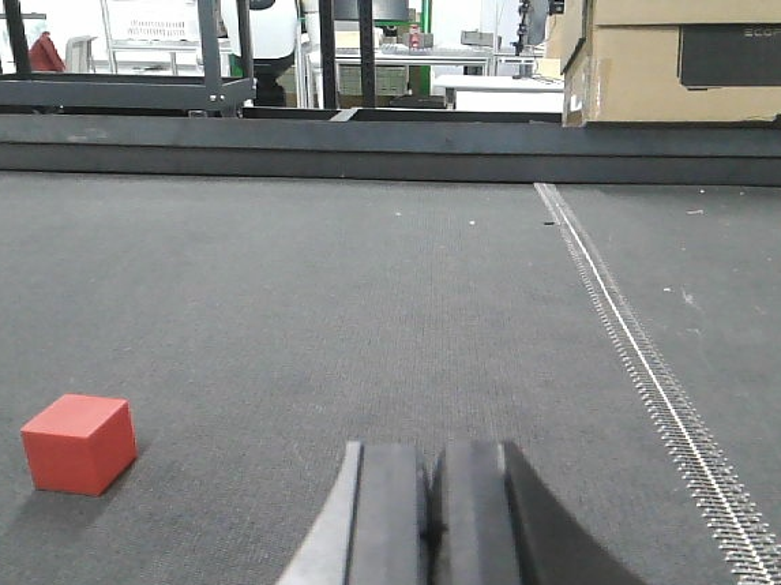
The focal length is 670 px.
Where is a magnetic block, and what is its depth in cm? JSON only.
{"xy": [79, 443], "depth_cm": 31.8}
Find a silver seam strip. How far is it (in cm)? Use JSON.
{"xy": [657, 375], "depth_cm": 44.6}
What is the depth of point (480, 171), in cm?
94.6
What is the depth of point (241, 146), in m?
0.950
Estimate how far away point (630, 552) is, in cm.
29.9
